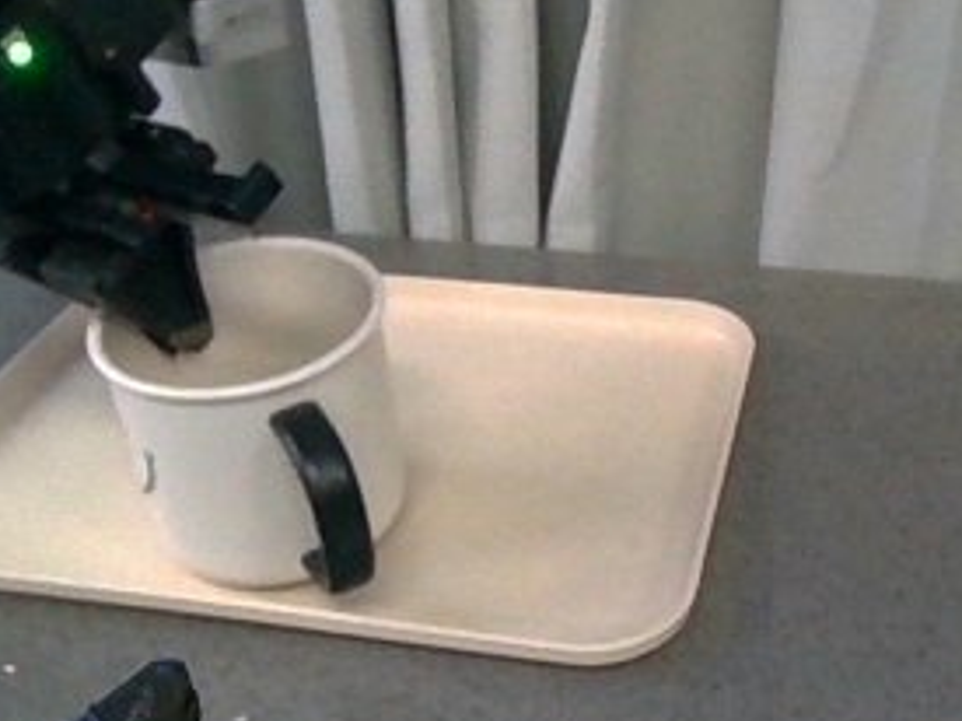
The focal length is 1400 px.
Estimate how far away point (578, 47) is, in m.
0.643
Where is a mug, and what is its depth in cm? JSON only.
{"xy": [267, 449], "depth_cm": 43.6}
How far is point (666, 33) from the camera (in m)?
0.637
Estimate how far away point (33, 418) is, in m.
0.566
